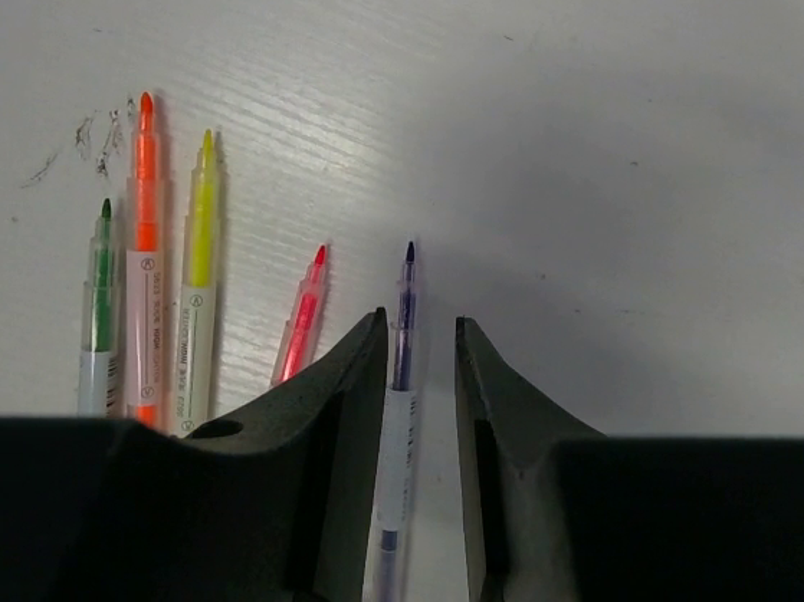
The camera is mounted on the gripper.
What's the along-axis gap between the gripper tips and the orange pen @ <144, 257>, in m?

The approach depth from the fingertips to the orange pen @ <144, 257> is about 0.023 metres.

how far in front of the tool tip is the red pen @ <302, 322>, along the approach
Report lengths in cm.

In the gripper's forward direction, the gap from the tips to the red pen @ <302, 322> measures 1.3 centimetres.

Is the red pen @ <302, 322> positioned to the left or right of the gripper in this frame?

To line up with the red pen @ <302, 322>, the gripper must shift left.

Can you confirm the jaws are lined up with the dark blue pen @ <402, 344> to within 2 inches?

Yep.

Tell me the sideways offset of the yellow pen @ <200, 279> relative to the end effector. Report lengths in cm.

The sideways correction needed to align the end effector with the yellow pen @ <200, 279> is 6.7 centimetres left.

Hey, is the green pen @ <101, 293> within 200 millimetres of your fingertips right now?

Yep.

